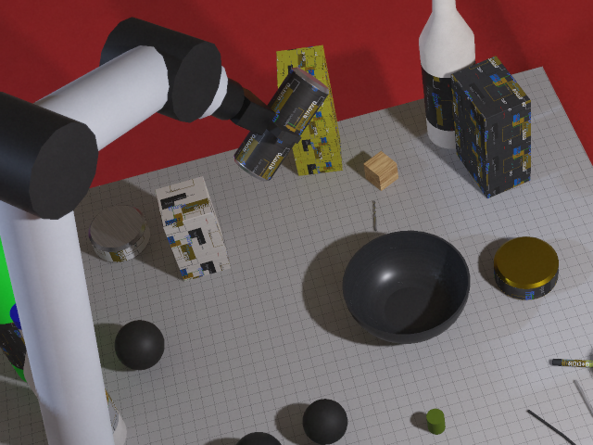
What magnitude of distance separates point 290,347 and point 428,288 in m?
0.202

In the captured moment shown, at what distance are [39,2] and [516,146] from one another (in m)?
1.790

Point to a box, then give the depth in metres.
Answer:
(192, 228), 1.620 metres

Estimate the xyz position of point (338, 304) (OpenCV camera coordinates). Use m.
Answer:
(0.057, 0.112, 1.642)

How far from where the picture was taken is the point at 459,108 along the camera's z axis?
1667 mm

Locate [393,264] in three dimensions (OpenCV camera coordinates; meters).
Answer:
(0.132, 0.057, 1.642)

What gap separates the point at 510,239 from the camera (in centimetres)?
162.5

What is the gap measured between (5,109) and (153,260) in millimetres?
737

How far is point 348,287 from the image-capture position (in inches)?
62.91

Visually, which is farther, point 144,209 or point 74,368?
point 144,209

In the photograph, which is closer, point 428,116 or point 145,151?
point 428,116

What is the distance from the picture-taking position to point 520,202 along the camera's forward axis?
170.0 centimetres

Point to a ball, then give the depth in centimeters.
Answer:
(139,345), 157.8 centimeters

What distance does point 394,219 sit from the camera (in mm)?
1716

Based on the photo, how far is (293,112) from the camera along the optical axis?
4.615ft

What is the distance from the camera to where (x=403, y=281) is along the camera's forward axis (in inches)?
64.63

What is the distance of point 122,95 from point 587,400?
2.366 ft

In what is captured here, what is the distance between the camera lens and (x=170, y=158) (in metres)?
2.693

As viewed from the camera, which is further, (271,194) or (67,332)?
(271,194)
